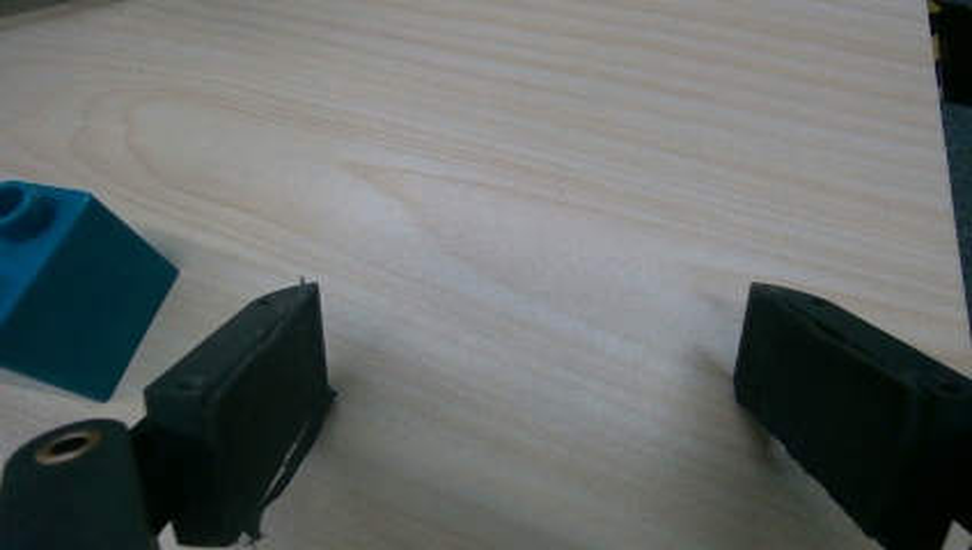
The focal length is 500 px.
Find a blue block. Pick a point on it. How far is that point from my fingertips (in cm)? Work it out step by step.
Where the fingertips would meet: pixel (524, 303), depth ≈ 11.2 cm
Blue block: pixel (69, 287), depth ≈ 8.7 cm
Ahead = object depth − fingertip depth = 8.7 − 11.2 = -2.5 cm
Right of the fingertips ≈ -8.2 cm
Down from the fingertips ≈ -0.4 cm
Distance = √(ahead² + right² + down²) = √((-2.5)² + (-8.2)² + (-0.4)²) = 8.6 cm
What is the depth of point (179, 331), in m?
0.11
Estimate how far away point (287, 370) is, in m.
0.07
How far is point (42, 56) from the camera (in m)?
0.15
